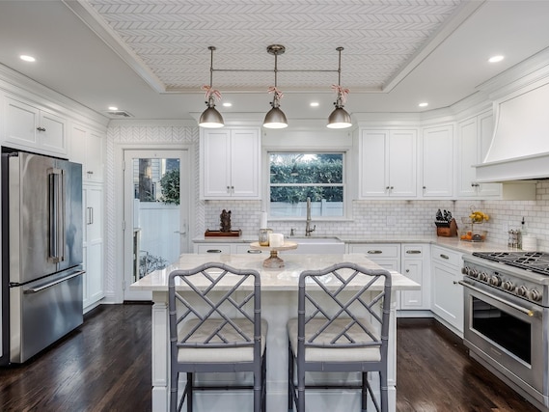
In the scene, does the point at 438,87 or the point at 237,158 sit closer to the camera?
the point at 438,87

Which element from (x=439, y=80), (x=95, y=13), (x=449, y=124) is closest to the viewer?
(x=95, y=13)

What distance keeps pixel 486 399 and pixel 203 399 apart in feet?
6.58

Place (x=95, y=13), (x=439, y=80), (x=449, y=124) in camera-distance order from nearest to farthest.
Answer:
(x=95, y=13) → (x=439, y=80) → (x=449, y=124)

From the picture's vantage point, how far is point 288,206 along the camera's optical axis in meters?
5.05

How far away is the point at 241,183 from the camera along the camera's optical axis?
179 inches

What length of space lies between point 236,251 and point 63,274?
1.87 m

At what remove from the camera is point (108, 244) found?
482 cm

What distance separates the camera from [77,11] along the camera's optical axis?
2057mm

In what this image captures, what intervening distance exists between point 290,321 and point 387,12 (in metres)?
2.07

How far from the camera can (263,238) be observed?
7.93ft

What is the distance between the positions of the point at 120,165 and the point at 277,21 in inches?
136

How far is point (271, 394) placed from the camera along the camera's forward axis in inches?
87.4

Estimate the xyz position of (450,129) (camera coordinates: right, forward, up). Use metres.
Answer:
(2.18, 4.26, 0.95)

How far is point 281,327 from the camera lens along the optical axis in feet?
7.36

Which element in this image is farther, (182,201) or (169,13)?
(182,201)

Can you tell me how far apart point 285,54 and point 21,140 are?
2.55 m

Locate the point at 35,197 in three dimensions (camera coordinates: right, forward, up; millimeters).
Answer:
(-2166, 3096, 79)

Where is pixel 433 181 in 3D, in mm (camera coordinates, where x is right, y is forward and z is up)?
(2043, 4398, 310)

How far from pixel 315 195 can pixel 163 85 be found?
2564mm

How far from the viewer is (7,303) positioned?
9.60 feet

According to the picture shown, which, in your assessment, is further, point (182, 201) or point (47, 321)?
point (182, 201)

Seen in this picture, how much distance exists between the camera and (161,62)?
299 cm
